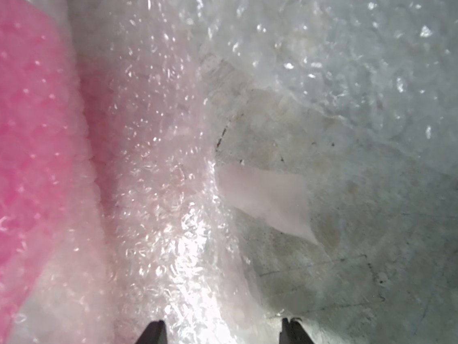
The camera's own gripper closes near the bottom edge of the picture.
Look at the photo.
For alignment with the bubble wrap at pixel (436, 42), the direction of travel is right.
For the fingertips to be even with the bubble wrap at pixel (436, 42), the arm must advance 3.8 cm.
